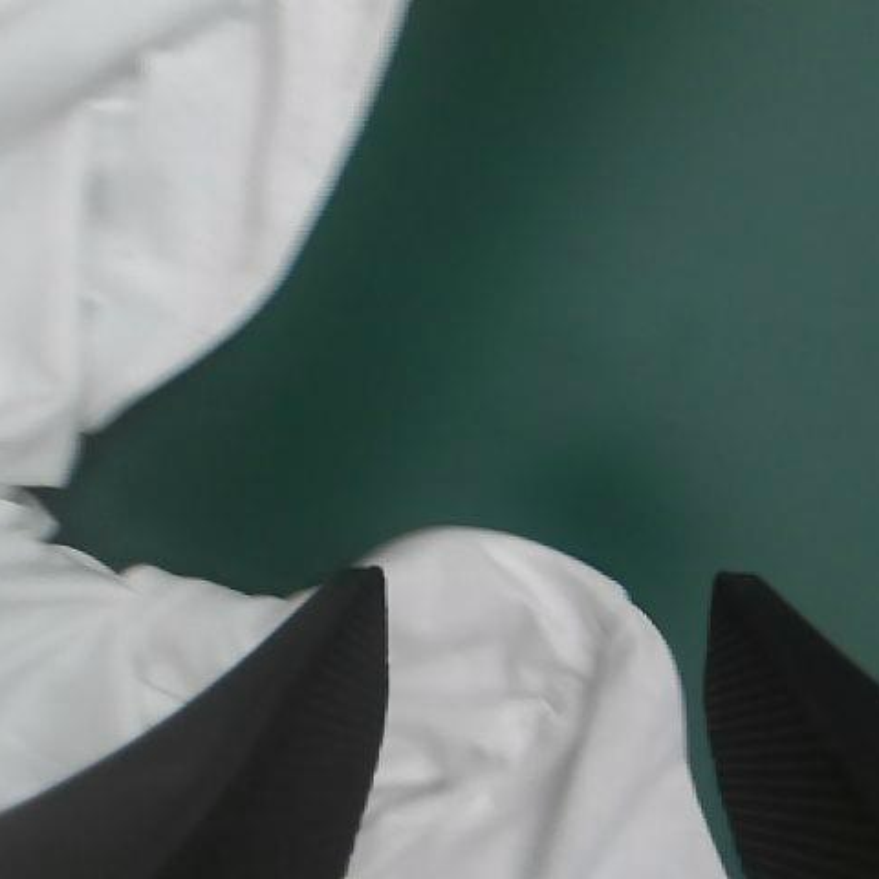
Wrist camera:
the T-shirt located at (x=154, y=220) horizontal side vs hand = left
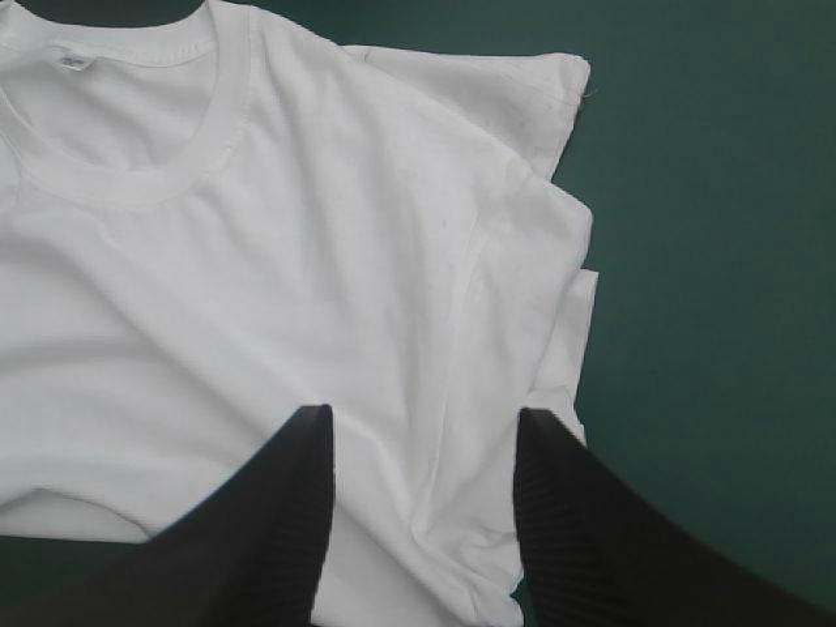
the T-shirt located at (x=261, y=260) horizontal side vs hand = left
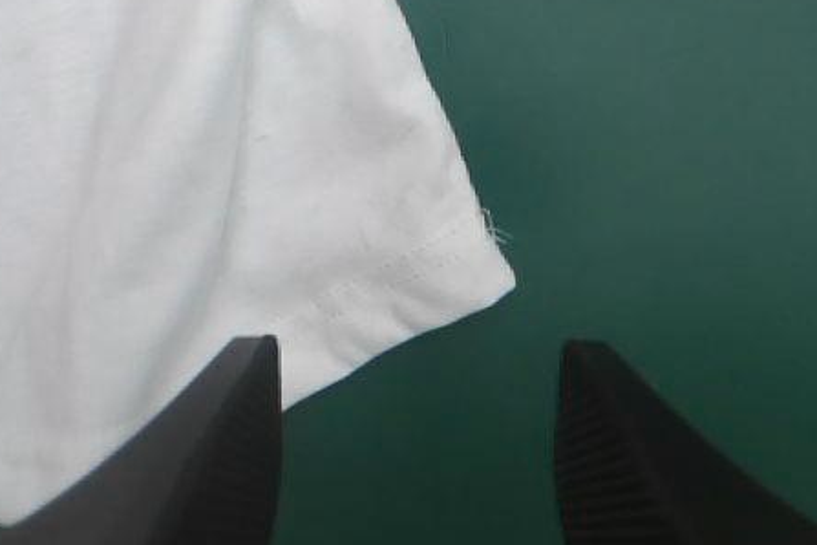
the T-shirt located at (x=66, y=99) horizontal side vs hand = left
